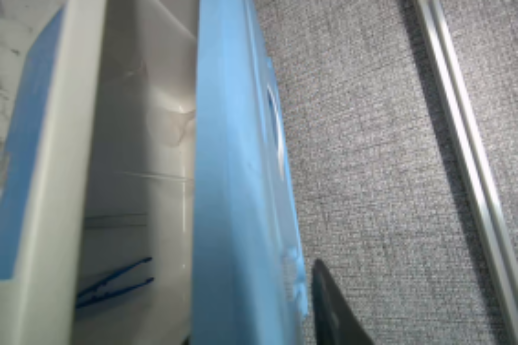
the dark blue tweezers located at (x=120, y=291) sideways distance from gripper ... 17.0 cm to the left
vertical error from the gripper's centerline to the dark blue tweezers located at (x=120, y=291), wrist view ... 13.5 cm down
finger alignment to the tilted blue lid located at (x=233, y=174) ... 1.2 cm to the left, 5.7 cm up
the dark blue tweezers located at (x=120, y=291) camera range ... 22.1 cm
